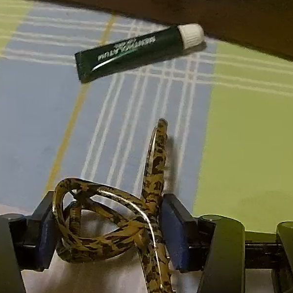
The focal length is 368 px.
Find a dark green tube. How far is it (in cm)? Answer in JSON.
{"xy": [136, 53], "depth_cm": 22.4}
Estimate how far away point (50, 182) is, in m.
0.19
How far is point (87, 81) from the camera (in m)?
0.23
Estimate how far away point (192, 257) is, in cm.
9.8
